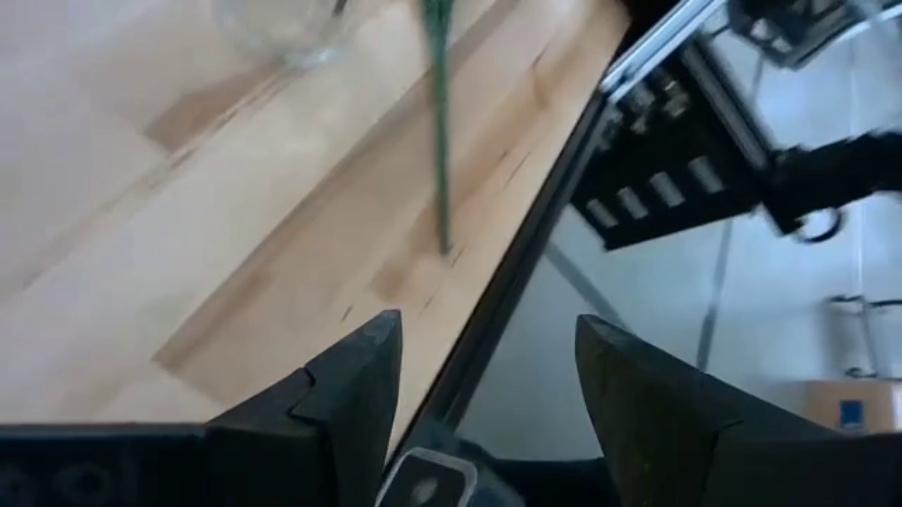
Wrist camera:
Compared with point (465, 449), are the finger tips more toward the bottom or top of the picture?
top

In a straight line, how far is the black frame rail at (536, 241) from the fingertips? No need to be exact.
about 16 centimeters

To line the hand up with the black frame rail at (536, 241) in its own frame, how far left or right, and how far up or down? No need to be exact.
right by 4 centimeters; down by 3 centimeters

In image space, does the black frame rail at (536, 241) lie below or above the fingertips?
above

